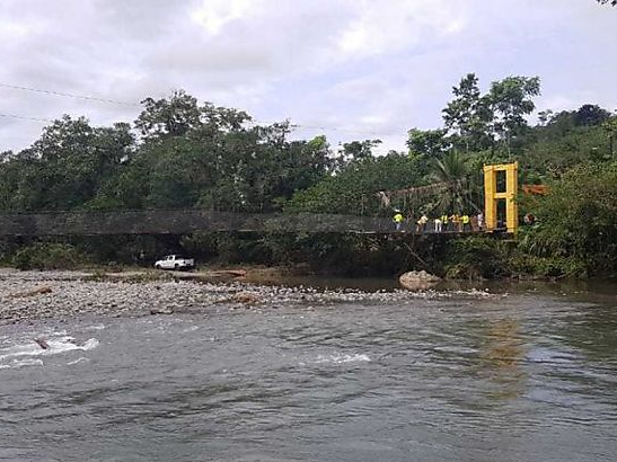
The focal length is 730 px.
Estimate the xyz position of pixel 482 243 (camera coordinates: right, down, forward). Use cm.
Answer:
(653, 49, 2805)

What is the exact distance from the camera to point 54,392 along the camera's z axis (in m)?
8.43

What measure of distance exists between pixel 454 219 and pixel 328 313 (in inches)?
538

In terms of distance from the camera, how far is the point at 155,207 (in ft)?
122

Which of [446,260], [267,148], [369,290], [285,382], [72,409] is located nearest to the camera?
[72,409]

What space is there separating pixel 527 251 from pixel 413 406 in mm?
20454

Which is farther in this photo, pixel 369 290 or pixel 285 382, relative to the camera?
pixel 369 290

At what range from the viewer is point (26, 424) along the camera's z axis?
715 centimetres

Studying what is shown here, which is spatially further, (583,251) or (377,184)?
(377,184)

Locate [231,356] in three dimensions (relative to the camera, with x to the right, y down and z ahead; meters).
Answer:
(-1.15, 1.88, 10.93)

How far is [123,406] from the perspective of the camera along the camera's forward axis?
788cm

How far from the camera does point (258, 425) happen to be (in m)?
7.13

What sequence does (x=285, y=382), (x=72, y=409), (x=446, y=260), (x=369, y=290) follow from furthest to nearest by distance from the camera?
(x=446, y=260) → (x=369, y=290) → (x=285, y=382) → (x=72, y=409)

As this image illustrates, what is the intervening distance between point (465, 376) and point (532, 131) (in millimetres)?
43209

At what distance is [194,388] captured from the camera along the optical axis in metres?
8.79

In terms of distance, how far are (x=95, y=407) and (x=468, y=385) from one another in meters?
4.31

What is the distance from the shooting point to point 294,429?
23.0ft

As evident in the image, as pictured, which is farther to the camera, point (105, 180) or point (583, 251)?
point (105, 180)

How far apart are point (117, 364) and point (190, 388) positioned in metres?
1.93

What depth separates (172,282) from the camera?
27.0m

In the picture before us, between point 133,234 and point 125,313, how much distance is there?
21.1m

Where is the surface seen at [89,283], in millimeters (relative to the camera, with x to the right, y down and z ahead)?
(-7663, 1838, 25277)

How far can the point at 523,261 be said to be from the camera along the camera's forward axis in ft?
88.1
